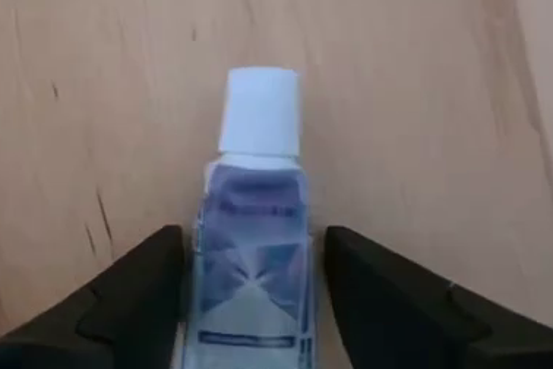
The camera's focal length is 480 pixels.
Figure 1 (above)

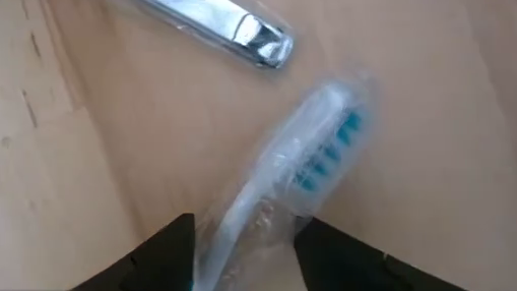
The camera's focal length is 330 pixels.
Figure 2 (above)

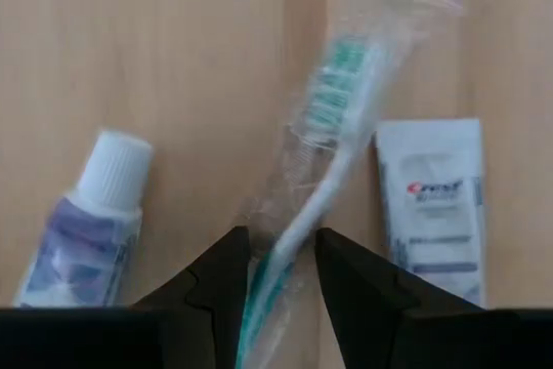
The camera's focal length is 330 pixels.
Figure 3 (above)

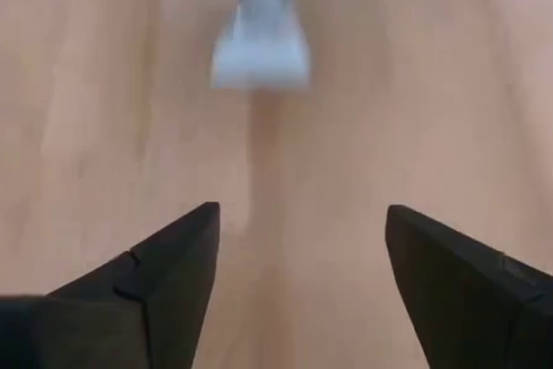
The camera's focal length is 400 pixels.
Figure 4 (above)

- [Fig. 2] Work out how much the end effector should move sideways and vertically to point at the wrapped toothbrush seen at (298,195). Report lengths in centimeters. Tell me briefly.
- Move the gripper 1.1 centimeters right and 2.0 centimeters up.
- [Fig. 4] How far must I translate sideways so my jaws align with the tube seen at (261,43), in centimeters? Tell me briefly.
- Roughly 1.5 centimeters left for the tube seen at (261,43).
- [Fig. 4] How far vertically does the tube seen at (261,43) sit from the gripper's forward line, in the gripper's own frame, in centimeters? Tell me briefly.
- Offset is 4.0 centimeters up.
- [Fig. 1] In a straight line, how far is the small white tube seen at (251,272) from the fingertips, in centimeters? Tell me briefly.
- 2.7 centimeters, roughly.
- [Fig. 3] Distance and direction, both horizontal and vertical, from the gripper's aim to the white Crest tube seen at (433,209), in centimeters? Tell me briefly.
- Move 4.7 centimeters right and 1.4 centimeters up.
